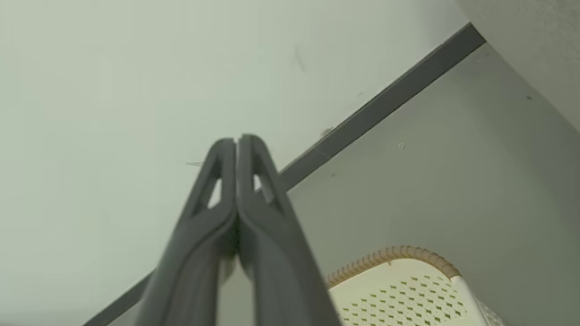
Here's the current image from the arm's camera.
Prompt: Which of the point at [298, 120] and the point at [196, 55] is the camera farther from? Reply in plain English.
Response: Probably the point at [298, 120].

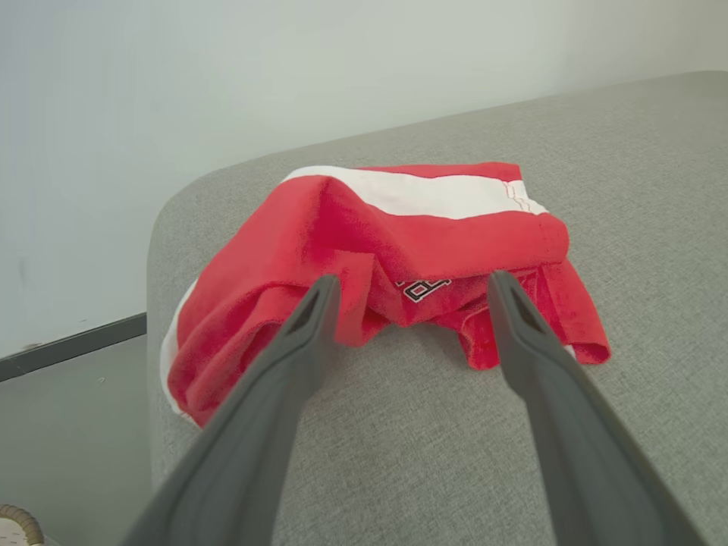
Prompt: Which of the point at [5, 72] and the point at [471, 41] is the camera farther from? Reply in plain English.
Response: Probably the point at [471, 41].

